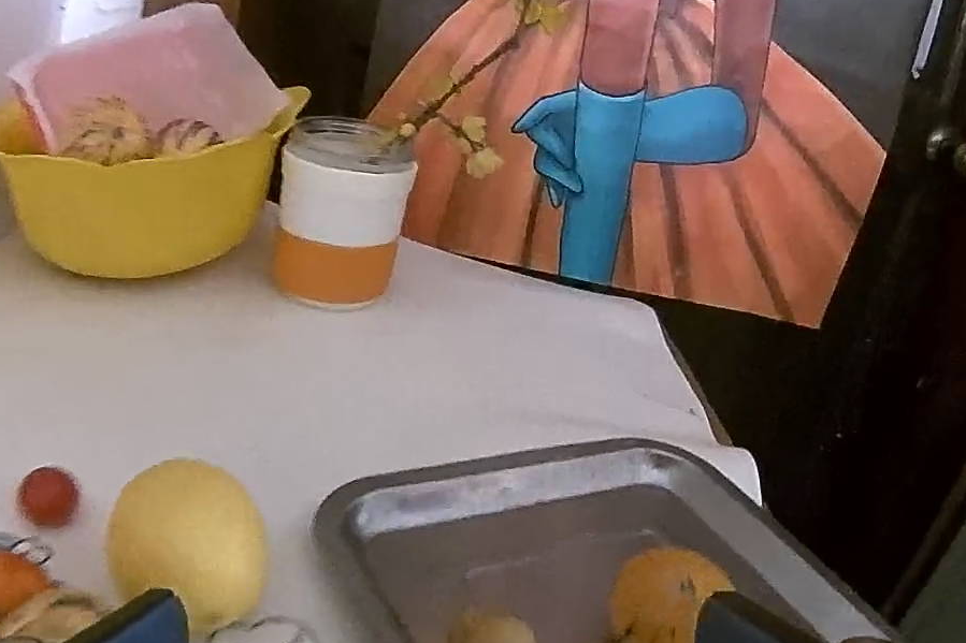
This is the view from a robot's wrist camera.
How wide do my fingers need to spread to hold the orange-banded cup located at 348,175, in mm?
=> 76mm wide.
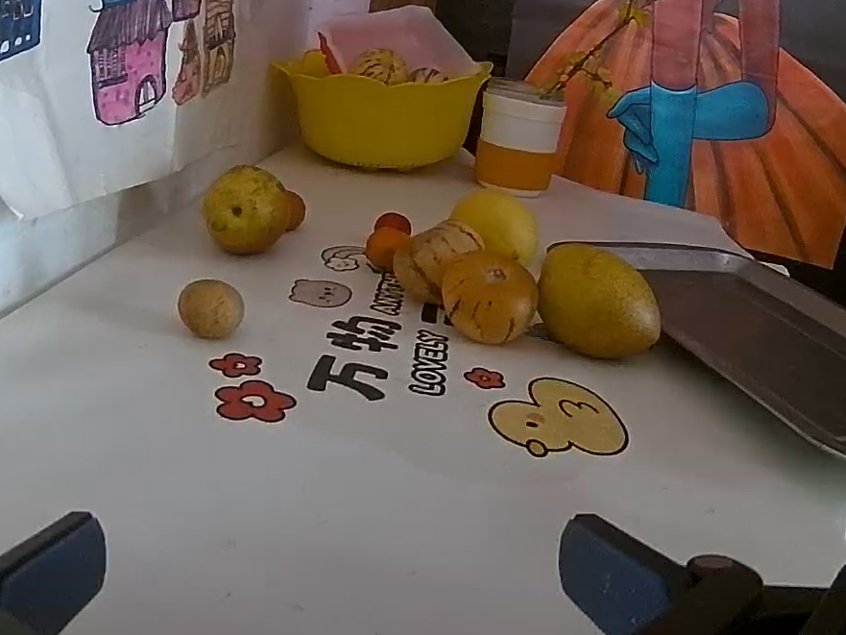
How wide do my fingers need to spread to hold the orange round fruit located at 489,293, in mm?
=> 47mm wide.
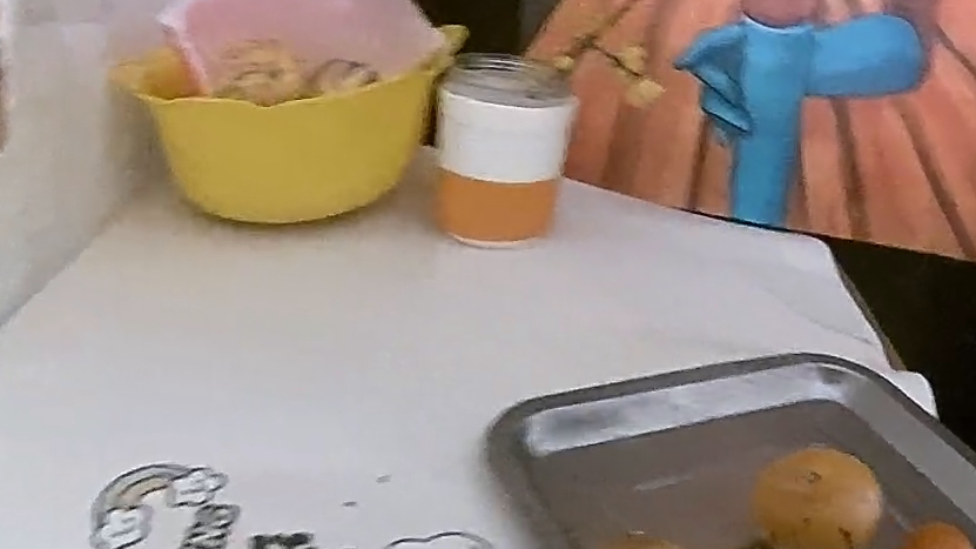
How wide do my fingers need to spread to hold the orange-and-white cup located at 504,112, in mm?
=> 77mm wide.
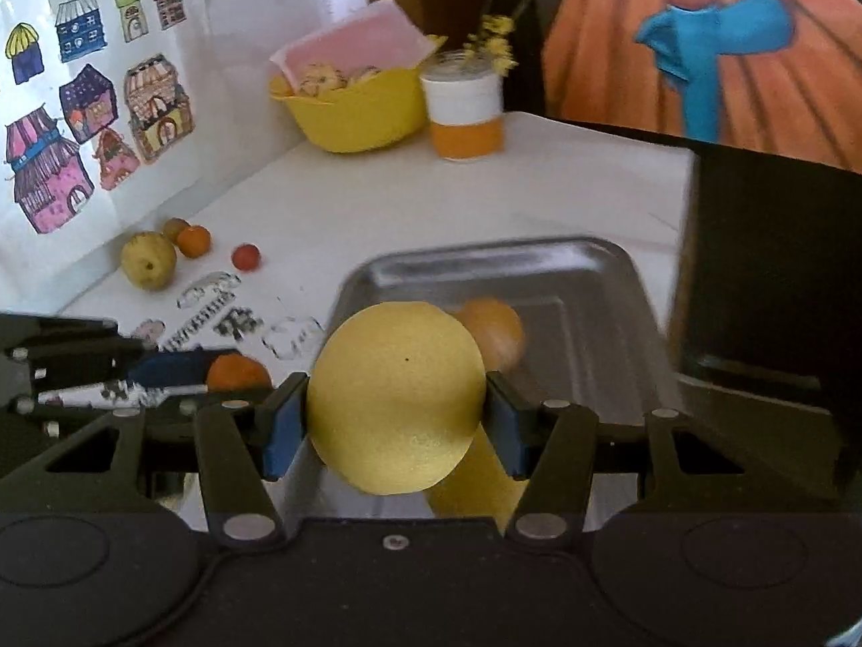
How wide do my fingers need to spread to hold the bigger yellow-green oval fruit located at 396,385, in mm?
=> 45mm wide.
